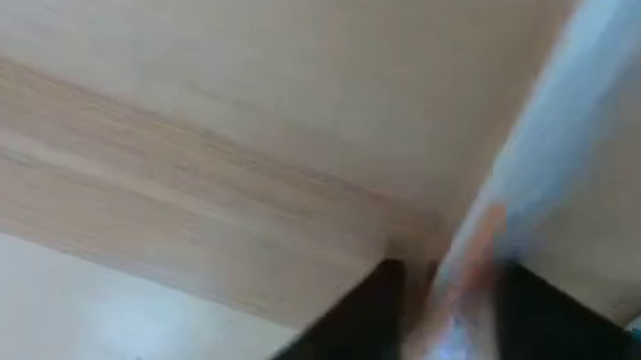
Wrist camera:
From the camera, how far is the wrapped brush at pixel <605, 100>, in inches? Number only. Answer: 3.0
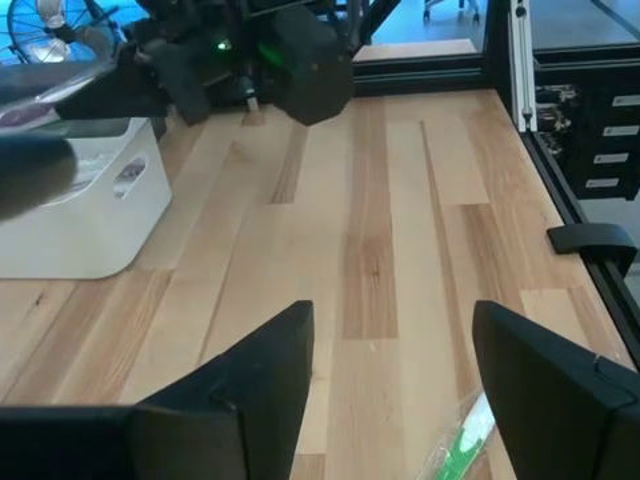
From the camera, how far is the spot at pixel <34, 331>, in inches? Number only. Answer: 13.2
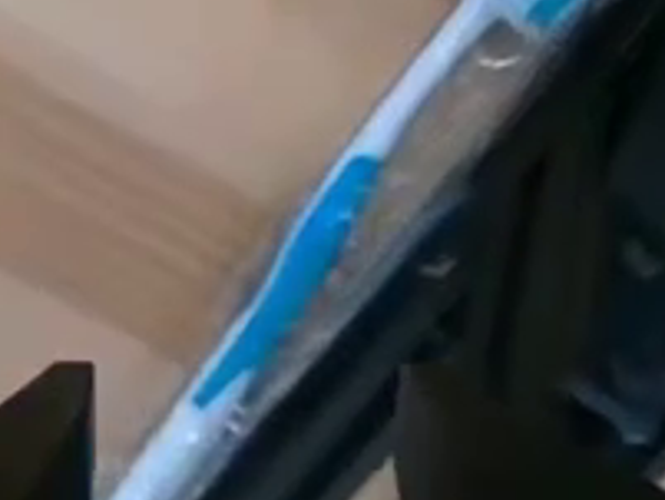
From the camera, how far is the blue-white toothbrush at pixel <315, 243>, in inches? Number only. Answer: 8.4
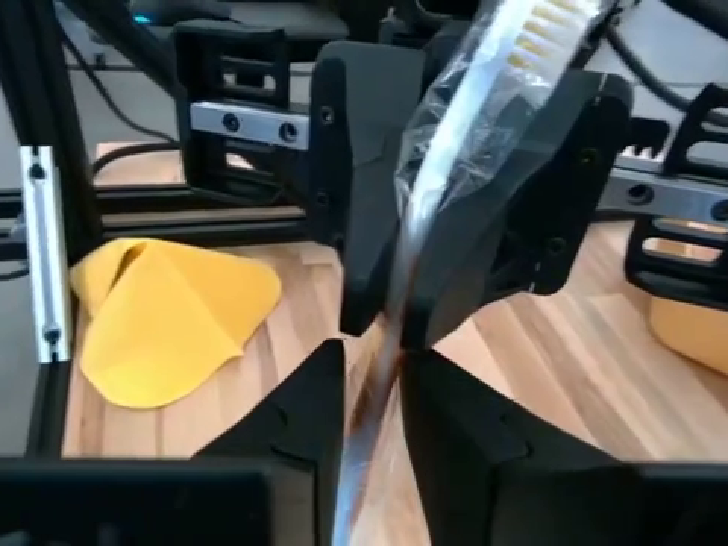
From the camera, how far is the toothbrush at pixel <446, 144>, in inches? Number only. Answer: 3.8
